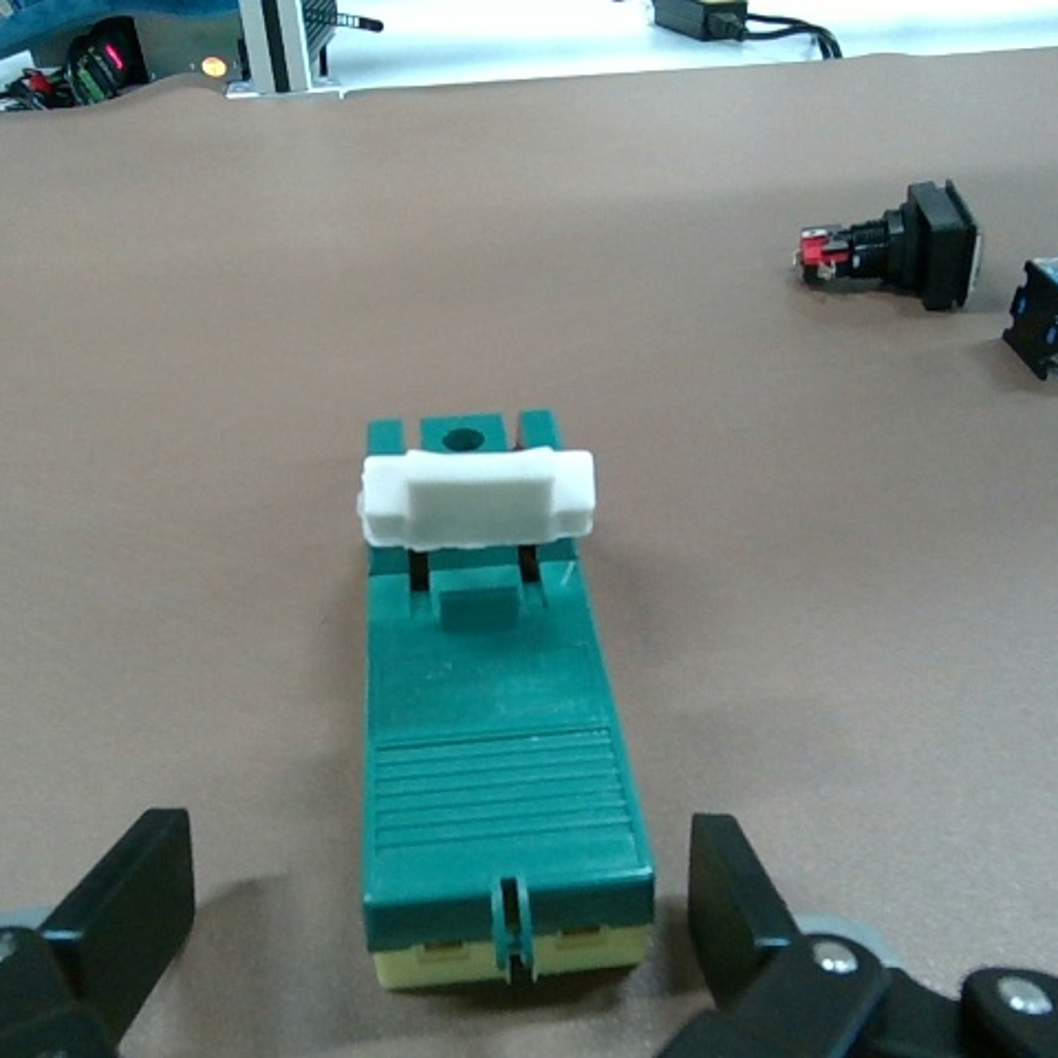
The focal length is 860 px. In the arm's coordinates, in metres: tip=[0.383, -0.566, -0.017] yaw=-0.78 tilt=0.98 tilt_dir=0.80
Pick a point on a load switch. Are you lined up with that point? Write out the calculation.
Load switch: pixel (501, 728)
Where the gripper would land, going straight down: (440, 861)
Gap right in the picture ≈ 0.013 m
Gap up in the picture ≈ 0.004 m
Picture right, in the arm's axes = (cos(yaw), sin(yaw)) = (cos(-0.78), sin(-0.78)) = (0.711, -0.703)
Picture up, in the arm's axes = (-sin(yaw), cos(yaw)) = (0.703, 0.711)
Move = gap right × picture right + gap up × picture up = 0.013 × (0.711, -0.703) + 0.004 × (0.703, 0.711) = (0.012, -0.006) m
Goal = tip + move = (0.383, -0.566) + (0.012, -0.006) = (0.395, -0.572) m
Distance to move = √(0.012² + (-0.006)²) = 0.013 m
Lined up (within 0.02 m)? 0.013 < 0.02, so yes
